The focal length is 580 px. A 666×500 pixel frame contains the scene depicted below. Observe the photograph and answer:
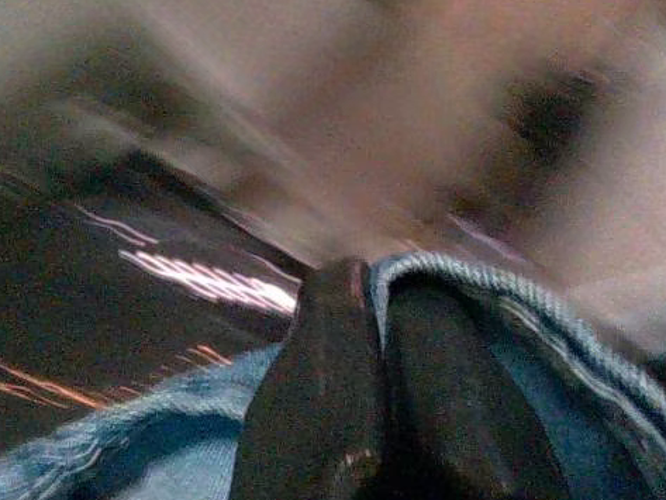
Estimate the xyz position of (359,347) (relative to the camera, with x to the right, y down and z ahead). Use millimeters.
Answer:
(3, 12, 68)

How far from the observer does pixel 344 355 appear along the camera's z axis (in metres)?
0.067

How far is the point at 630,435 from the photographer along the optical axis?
0.078 m

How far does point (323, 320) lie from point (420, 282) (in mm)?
17

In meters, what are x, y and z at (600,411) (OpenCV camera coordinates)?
(0.037, 0.023, 0.080)

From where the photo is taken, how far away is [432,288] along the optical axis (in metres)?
0.081

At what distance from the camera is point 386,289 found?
8.0 centimetres

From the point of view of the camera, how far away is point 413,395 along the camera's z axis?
6.6 cm

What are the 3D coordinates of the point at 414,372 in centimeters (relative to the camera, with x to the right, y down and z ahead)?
(1.0, 1.4, 6.8)

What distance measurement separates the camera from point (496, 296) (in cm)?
8.3

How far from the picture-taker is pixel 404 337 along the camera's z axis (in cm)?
7.3

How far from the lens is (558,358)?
8.2 centimetres

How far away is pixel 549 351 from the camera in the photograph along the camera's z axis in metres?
0.082

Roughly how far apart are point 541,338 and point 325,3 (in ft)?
2.689
